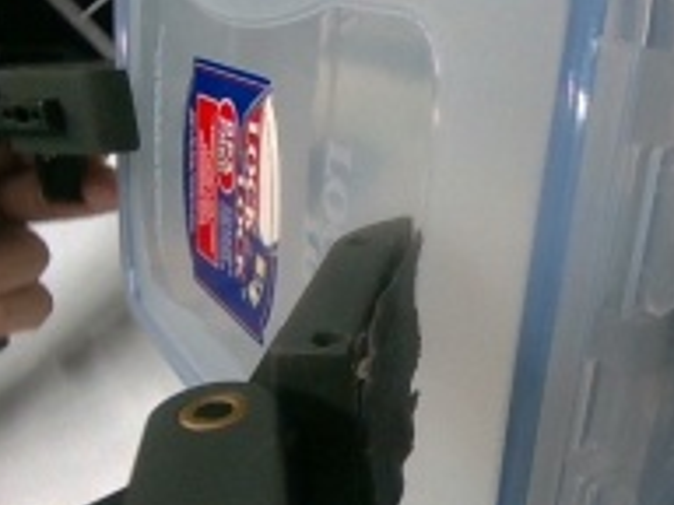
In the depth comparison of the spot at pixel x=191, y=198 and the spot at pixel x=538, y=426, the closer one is the spot at pixel x=538, y=426.
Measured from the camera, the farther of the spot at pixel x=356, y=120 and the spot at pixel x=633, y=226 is the spot at pixel x=356, y=120.
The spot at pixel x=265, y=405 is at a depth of 6.9 cm.
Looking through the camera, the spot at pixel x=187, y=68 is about 21.2 cm away.
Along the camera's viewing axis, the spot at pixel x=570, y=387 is 8.1 cm out.
